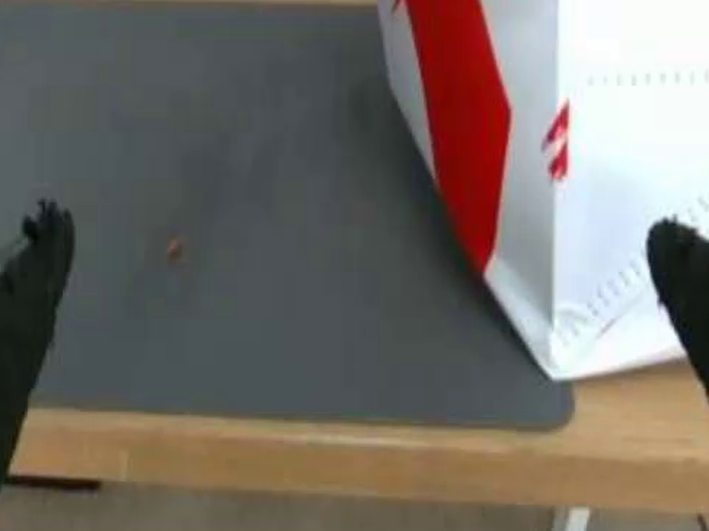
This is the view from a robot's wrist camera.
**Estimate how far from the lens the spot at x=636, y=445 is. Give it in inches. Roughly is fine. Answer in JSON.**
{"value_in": 12}

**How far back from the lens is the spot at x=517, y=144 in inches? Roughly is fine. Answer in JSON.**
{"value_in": 11}

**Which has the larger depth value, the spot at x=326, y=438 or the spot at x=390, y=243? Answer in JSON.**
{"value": "spot at x=390, y=243"}

